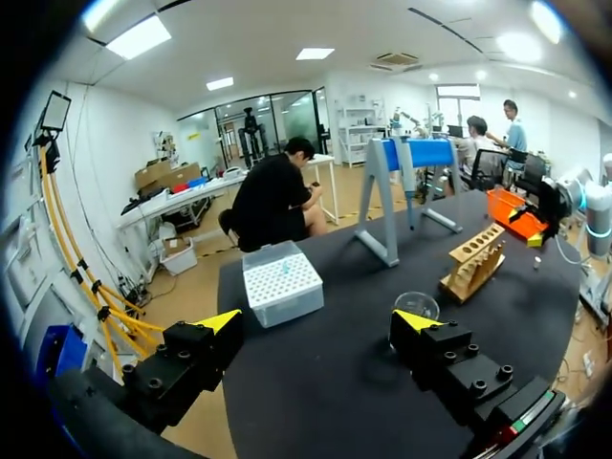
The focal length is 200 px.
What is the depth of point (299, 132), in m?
5.348
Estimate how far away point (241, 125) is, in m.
4.720
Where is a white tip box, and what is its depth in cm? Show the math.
Pixel: (283, 284)
Edges: (247, 293), (315, 270)
Apparent size = sqrt((315 - 247)**2 + (293 - 270)**2) = 72 px
Actual size ~ 12.8 cm
Distance = focal length * actual size / apparent size = 200 * 12.8 / 72 = 35.6 cm
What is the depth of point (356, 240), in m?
0.550
